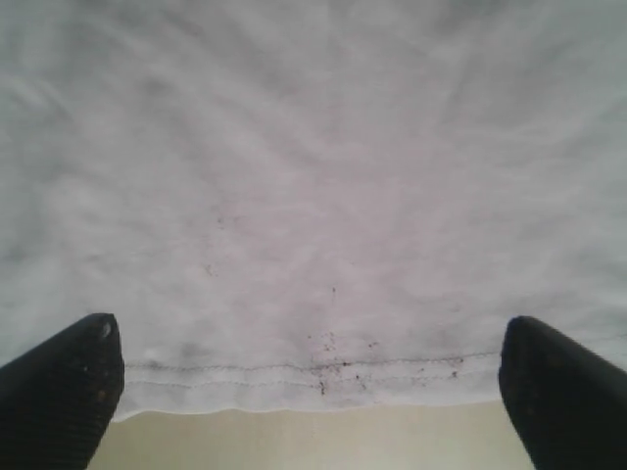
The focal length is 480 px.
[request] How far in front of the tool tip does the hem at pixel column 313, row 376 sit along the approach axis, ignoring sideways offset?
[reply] Roughly 2.0 in.
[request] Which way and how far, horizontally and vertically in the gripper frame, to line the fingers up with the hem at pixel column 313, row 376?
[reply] Right by 0.1 in; down by 2.0 in.
